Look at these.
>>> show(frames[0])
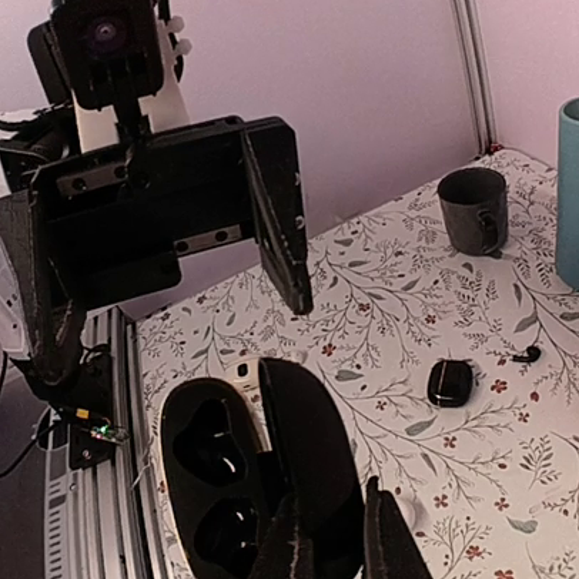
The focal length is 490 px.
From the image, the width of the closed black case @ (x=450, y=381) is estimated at 4.6 centimeters.
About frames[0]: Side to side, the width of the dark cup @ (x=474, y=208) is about 8.4 centimeters.
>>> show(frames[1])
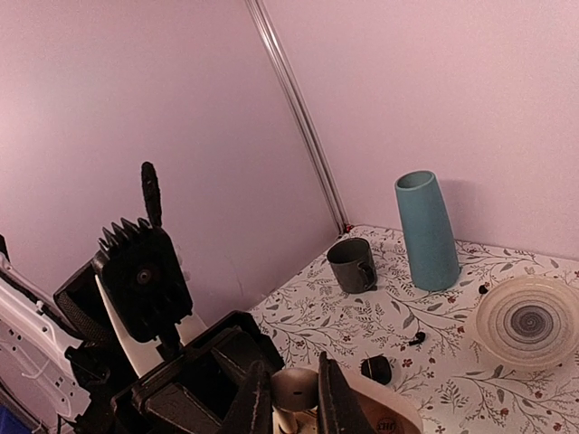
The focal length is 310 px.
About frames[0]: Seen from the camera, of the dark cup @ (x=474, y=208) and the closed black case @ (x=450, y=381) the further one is the dark cup.
